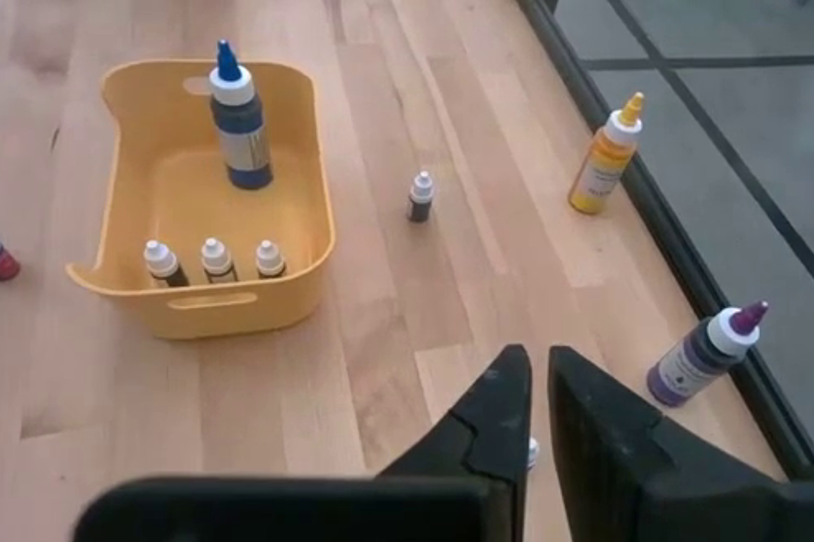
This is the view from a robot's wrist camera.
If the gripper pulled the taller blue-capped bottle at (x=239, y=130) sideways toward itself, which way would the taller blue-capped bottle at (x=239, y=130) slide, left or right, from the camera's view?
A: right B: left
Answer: A: right
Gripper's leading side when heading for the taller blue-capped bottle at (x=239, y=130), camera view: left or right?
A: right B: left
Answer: B: left
